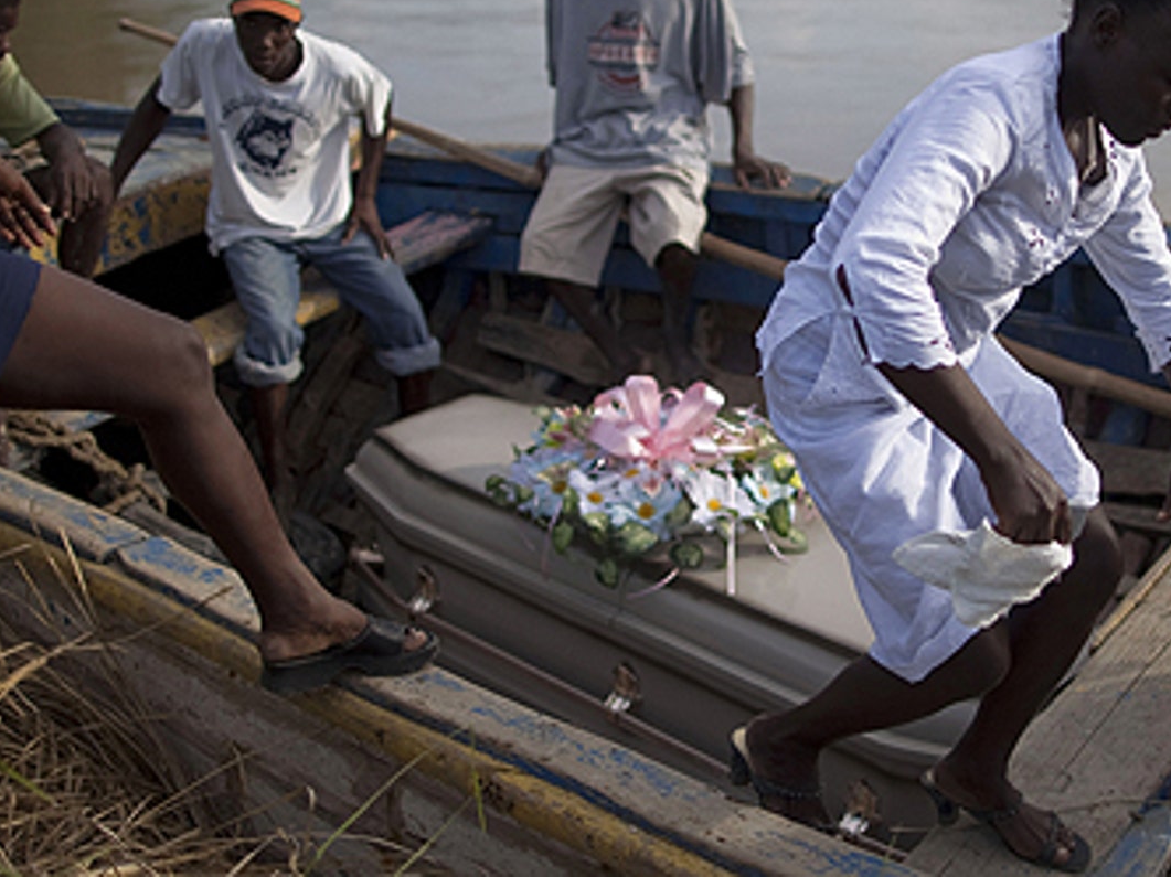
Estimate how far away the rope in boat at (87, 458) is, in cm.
382.2
